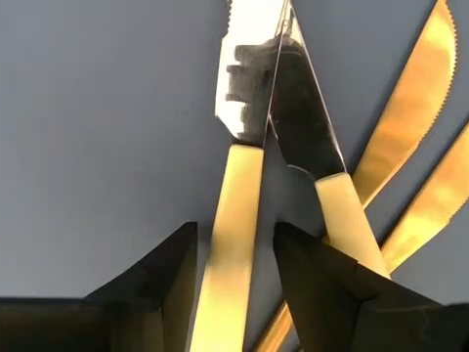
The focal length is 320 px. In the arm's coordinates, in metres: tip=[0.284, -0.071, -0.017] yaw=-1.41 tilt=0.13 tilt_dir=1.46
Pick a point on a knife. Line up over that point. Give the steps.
Knife: pixel (228, 225)
Spot straight below the gripper: (236, 234)
Error right in the image ≈ -0.003 m
Error up in the image ≈ 0.009 m
Image right, in the arm's axes = (cos(yaw), sin(yaw)) = (cos(-1.41), sin(-1.41)) = (0.160, -0.987)
Image up, in the arm's axes = (-sin(yaw), cos(yaw)) = (0.987, 0.160)
Move = error right · image right + error up · image up = -0.003 · (0.160, -0.987) + 0.009 · (0.987, 0.160) = (0.008, 0.004) m
New position = tip + move = (0.284, -0.071) + (0.008, 0.004) = (0.292, -0.067) m
Distance to move = √(0.008² + 0.004²) = 0.009 m
Already lined up (within 0.02 m)? 0.009 < 0.02, so yes
